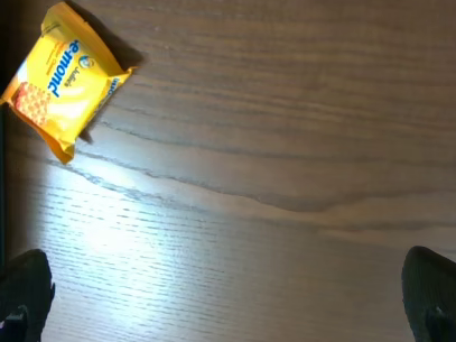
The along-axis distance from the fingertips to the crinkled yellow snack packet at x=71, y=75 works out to 13.9 centimeters.
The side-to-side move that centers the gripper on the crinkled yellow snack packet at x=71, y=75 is 8.9 centimeters left.
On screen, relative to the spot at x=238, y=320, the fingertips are higher.
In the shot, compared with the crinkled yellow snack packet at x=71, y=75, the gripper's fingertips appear lower.
